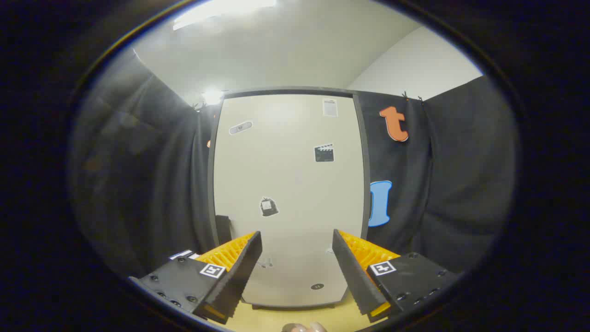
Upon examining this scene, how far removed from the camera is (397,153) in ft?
2.216

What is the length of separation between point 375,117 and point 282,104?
66.4 centimetres

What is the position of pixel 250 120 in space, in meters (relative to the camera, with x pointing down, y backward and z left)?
(-0.121, -0.280, 0.098)

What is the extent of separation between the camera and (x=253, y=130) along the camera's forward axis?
0.278 meters

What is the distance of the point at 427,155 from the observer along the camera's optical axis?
604 mm

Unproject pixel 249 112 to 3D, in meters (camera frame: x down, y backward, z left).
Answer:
(-0.142, -0.281, 0.103)

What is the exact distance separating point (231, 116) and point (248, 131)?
0.062 m

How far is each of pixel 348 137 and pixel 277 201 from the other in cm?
19.7

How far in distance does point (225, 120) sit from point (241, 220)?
237 millimetres

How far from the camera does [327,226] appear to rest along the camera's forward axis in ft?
0.876

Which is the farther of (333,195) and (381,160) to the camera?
(381,160)

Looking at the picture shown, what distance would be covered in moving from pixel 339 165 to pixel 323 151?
4.4cm

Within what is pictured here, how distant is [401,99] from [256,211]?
1.031 metres

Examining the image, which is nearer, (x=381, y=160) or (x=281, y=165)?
(x=281, y=165)

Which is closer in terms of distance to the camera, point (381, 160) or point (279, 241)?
point (279, 241)

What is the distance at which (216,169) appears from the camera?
0.267 meters

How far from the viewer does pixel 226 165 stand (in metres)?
0.269

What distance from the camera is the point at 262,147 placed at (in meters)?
0.276

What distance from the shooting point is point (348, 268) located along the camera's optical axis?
86 mm

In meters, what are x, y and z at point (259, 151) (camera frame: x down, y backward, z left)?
(-0.045, -0.275, 0.073)

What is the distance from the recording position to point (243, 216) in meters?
0.261
